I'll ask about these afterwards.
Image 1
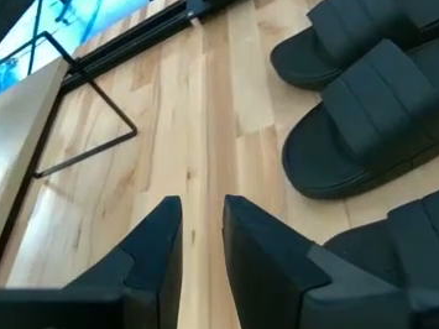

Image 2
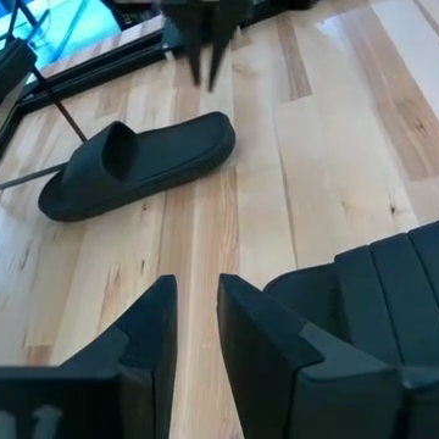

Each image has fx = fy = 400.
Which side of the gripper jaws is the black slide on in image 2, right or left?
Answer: left
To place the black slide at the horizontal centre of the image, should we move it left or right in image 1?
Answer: left
